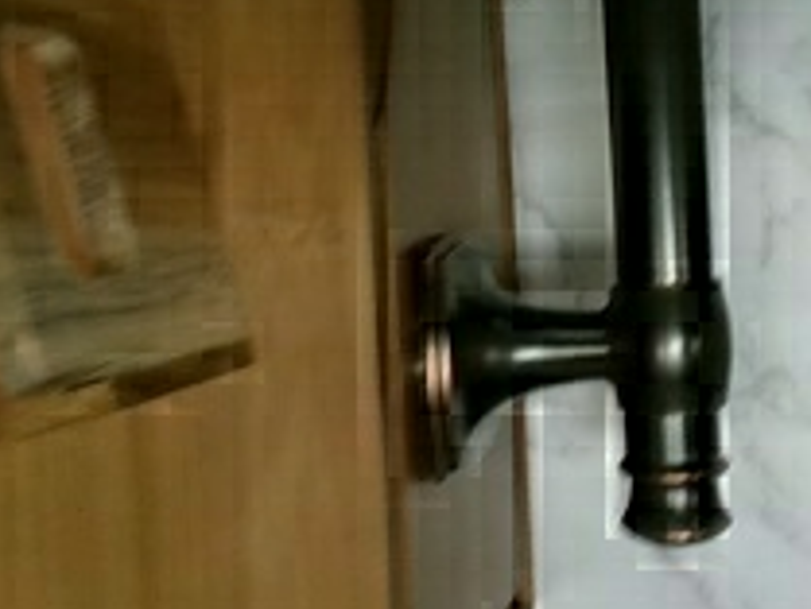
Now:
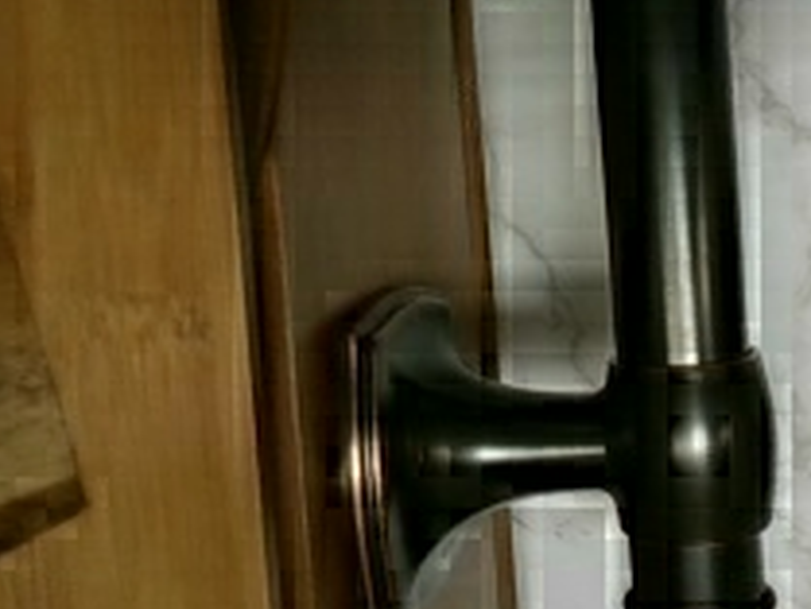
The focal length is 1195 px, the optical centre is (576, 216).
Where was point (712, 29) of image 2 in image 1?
[691, 41]
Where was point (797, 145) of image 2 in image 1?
[757, 139]
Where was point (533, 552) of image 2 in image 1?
[542, 464]
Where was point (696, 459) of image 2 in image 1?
[673, 354]
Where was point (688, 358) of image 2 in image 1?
[668, 280]
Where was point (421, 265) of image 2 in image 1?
[467, 220]
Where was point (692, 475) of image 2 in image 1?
[670, 365]
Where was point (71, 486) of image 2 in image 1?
[245, 345]
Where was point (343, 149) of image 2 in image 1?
[422, 123]
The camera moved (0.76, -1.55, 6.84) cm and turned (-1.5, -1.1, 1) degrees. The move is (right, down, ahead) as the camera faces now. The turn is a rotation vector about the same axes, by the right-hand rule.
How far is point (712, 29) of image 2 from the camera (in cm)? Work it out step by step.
In image 1: (691, 41)
Lens distortion: small
With the camera's turn undone = (691, 41) rotated by (1.5, 1.1, -1) degrees = (711, 6)
Disparity in y = 6 - 29 = -23 px
Pixels from centre = 6 - 216 = -210 px
Depth = (focal length · move down - pixels from centre · move ahead) / disparity = (1195 · (-1.55) - (-210) · 6.84) / (-23) = (-1852.25 - (-1436.4)) / (-23) = -415.85 / (-23) = 18.1 cm
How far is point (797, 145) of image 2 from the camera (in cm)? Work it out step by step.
In image 1: (757, 139)
Lens distortion: small
With the camera's turn undone = (757, 139) rotated by (1.5, 1.1, -1) degrees = (779, 104)
Disparity in y = 104 - 145 = -41 px
Pixels from centre = 104 - 216 = -112 px
Depth = (focal length · move down - pixels from centre · move ahead) / disparity = (1195 · (-1.55) - (-112) · 6.84) / (-41) = (-1852.25 - (-766.08)) / (-41) = -1086.17 / (-41) = 26.5 cm
